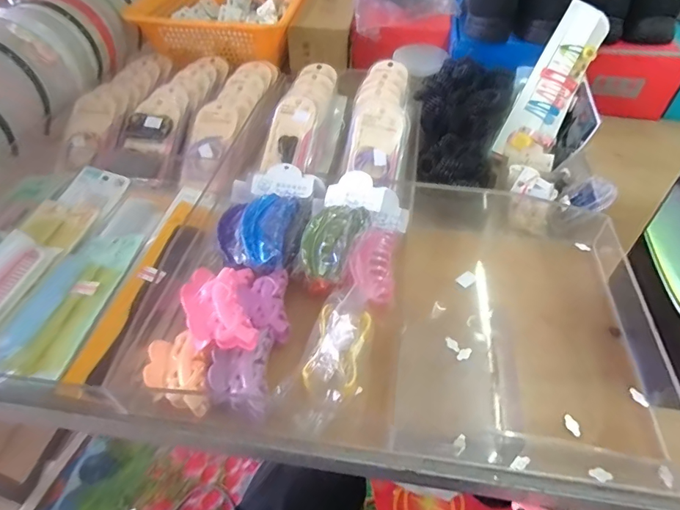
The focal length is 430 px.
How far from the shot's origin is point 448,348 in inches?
16.92

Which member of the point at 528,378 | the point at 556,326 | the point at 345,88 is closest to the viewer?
the point at 528,378

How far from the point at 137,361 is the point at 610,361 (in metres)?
0.464

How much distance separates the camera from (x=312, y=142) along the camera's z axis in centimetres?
59.1

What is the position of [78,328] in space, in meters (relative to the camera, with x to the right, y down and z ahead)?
(-0.249, 0.069, 0.426)

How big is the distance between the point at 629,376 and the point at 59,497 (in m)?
0.989

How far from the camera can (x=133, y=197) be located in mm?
580

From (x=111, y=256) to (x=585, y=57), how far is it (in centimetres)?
71.6

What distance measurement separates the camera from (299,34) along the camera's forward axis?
74.2 centimetres

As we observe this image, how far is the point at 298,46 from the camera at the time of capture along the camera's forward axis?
0.756 meters

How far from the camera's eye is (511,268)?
19.96 inches

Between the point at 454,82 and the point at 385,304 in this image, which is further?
the point at 454,82

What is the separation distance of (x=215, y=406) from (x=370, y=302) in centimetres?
17.3

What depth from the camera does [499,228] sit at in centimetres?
53.4

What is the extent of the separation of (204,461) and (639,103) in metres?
1.064

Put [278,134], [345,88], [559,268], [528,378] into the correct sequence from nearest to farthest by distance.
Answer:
[528,378] → [559,268] → [278,134] → [345,88]

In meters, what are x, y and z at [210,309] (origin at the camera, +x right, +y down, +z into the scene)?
(-0.116, 0.048, 0.396)

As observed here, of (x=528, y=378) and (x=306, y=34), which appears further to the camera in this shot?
(x=306, y=34)

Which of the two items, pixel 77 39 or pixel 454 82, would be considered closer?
pixel 454 82

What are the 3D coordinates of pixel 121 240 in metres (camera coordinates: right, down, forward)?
(-0.250, -0.018, 0.505)

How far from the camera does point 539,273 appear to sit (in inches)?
19.87

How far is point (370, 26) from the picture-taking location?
2.419 feet

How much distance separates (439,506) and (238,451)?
23.24 inches
